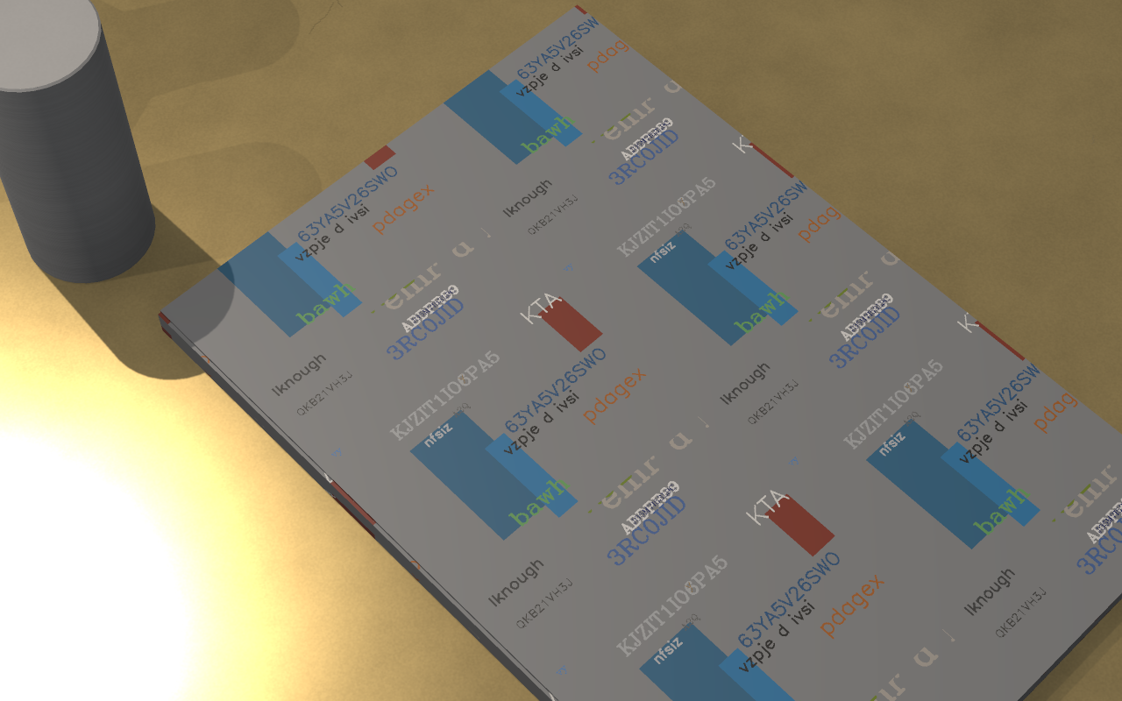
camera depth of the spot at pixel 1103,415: 559 mm
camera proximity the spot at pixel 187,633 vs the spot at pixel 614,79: The spot at pixel 187,633
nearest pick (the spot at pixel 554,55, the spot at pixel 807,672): The spot at pixel 807,672
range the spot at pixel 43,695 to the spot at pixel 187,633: 39 mm
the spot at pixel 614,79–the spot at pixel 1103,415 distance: 176 mm
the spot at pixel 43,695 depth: 512 mm
